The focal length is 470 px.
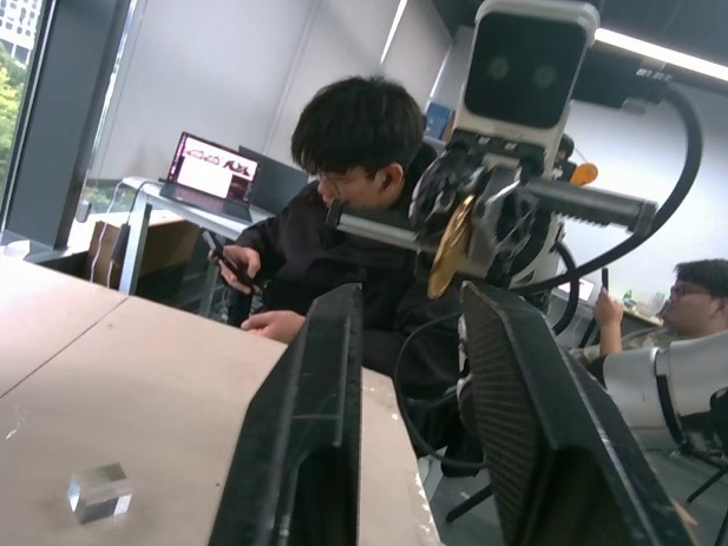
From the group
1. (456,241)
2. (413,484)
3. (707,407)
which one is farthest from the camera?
(413,484)

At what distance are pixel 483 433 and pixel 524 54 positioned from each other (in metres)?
0.15

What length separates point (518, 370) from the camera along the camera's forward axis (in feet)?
0.22

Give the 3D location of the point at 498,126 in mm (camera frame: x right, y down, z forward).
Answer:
(54, -59, 190)

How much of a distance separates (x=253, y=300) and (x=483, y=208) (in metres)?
0.93

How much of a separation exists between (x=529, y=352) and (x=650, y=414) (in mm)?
301

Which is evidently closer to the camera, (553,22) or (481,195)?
(481,195)

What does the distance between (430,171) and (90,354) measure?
0.48 meters

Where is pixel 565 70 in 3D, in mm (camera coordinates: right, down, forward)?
(73, -74, 169)

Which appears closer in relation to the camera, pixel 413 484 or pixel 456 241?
pixel 456 241

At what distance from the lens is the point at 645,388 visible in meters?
0.31

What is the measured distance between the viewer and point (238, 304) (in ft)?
3.25

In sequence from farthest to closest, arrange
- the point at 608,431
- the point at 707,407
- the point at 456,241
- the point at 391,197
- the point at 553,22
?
the point at 391,197
the point at 707,407
the point at 553,22
the point at 456,241
the point at 608,431

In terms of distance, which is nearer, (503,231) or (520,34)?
(503,231)

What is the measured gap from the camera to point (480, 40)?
17.7cm

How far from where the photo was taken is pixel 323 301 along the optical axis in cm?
8.6

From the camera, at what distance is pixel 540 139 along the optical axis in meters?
0.19

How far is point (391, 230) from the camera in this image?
0.21 meters

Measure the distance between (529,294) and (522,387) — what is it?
18.5 cm

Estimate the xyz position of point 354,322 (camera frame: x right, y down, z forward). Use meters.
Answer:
(-0.001, 0.008, 0.079)

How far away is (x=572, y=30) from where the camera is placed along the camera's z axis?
16.2 centimetres

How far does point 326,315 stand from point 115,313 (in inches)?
24.08

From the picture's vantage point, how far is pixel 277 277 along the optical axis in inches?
38.67
